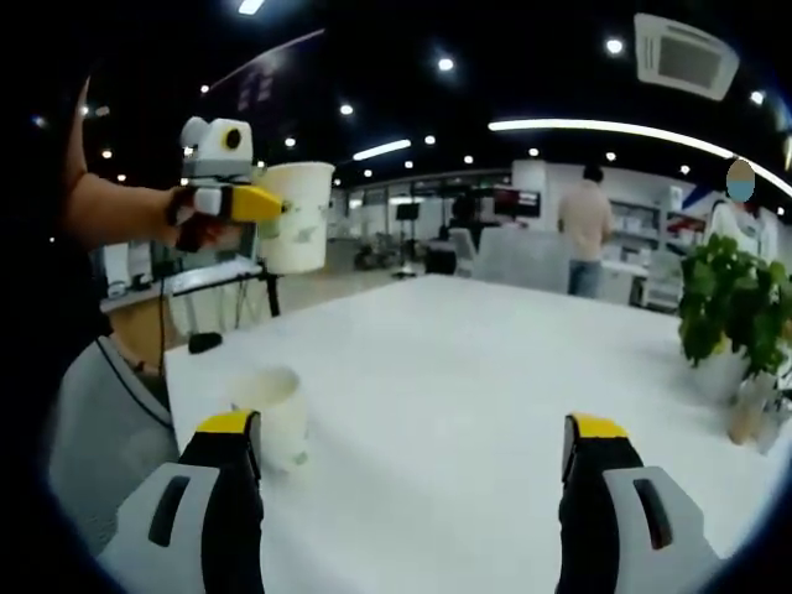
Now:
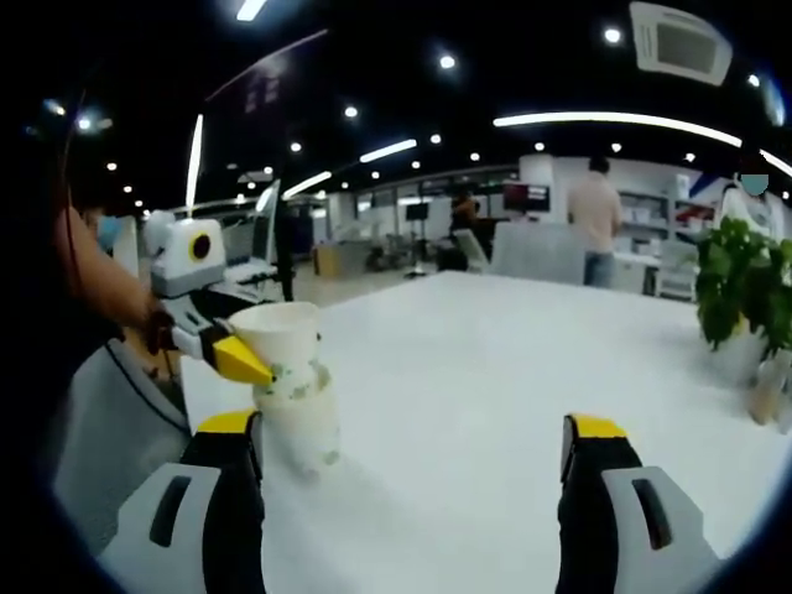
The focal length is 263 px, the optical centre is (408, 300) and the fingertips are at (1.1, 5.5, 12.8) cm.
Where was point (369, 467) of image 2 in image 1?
[361, 465]
